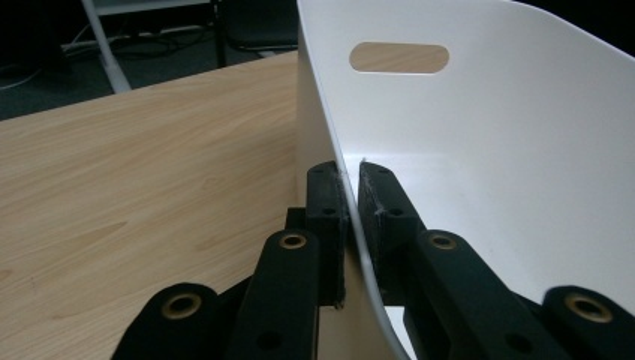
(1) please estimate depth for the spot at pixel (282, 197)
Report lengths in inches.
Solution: 11.2 inches from the camera.
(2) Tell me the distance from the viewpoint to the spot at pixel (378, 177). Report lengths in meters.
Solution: Looks like 0.094 meters.
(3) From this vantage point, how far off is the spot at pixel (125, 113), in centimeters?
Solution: I'd estimate 35.3 centimeters.
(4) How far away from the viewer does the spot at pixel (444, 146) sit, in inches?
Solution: Around 12.3 inches.
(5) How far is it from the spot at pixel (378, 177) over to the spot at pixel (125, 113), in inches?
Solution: Around 13.9 inches, point to point.
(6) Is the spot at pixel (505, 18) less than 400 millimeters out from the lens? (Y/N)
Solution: Y.
